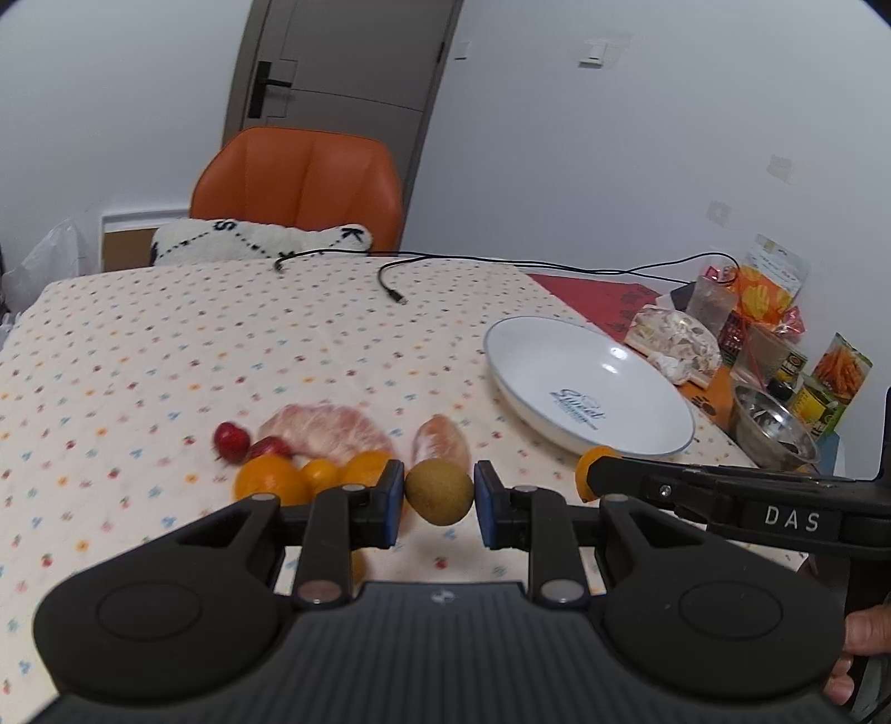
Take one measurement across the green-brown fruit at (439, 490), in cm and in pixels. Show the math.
Real size ~ 2.2 cm
Edge pixels: (421, 516), (457, 466)
Size in the image = sqrt((457 - 421)**2 + (516 - 466)**2) = 62 px
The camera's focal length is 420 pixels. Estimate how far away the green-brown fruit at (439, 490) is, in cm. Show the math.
Depth = focal length * real size / size in the image = 420 * 2.2 / 62 = 14.9 cm
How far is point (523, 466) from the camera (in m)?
0.283
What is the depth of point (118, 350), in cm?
26.7
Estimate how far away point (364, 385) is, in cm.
31.7
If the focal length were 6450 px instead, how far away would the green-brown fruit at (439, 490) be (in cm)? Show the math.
Depth = focal length * real size / size in the image = 6450 * 2.2 / 62 = 228.9 cm
